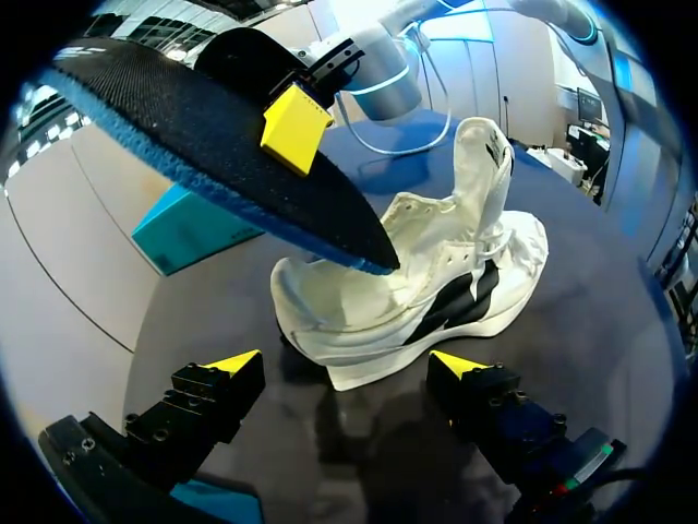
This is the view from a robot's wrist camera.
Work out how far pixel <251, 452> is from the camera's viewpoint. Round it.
16 cm
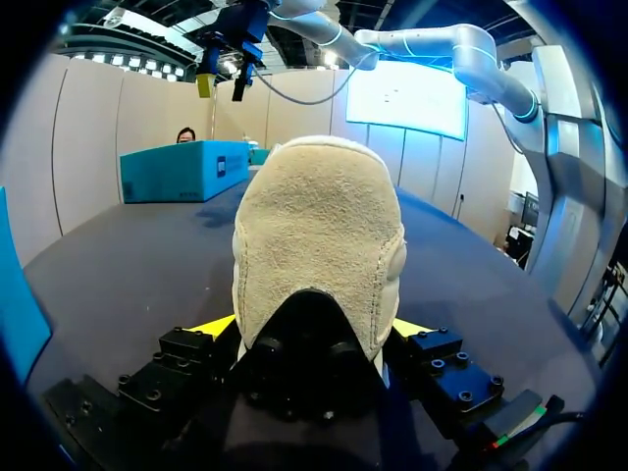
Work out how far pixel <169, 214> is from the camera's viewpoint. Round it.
34 cm
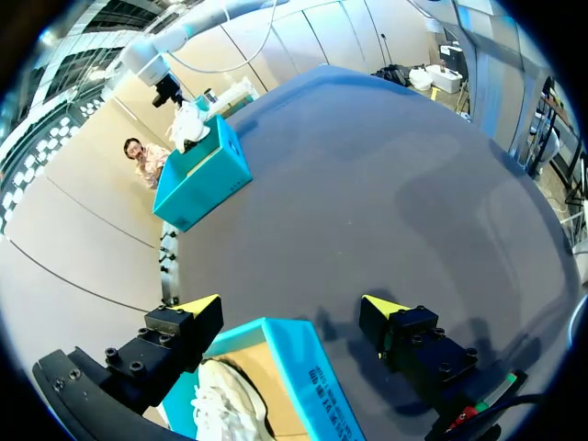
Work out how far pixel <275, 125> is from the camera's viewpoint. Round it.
65 cm
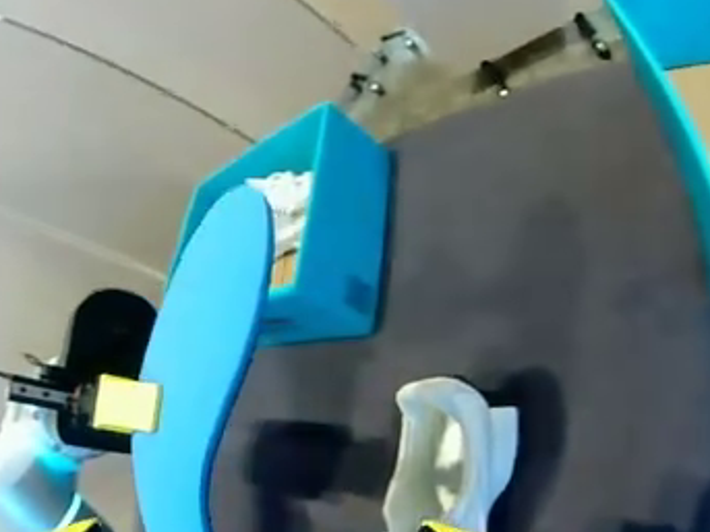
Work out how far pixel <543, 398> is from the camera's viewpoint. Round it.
38 cm
